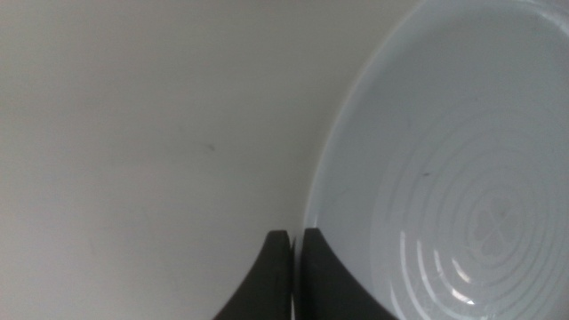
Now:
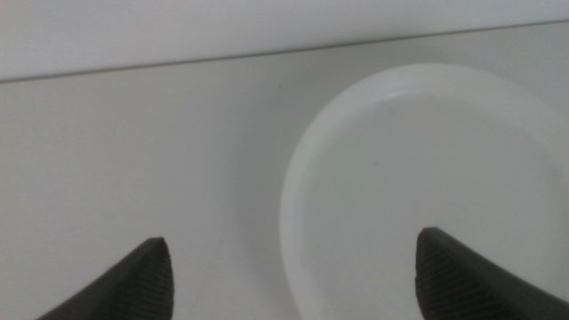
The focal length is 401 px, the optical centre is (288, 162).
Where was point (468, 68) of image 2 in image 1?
out of view
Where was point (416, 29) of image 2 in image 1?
out of view
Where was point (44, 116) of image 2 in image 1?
out of view
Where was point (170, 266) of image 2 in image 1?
on the gripper
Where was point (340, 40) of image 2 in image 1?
out of view
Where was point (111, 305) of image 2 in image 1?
on the gripper
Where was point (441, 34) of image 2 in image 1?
out of view
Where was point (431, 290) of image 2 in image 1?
on the gripper
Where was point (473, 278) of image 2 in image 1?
on the gripper
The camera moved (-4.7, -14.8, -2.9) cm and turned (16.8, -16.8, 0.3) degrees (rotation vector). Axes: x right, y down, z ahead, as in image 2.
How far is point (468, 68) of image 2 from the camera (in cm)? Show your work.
Same point in image 1: out of view, so can't triangulate
Depth by eye ≈ 26.8 cm
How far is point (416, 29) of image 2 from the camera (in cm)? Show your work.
Same point in image 1: out of view, so can't triangulate
Depth by eye ≈ 27.6 cm
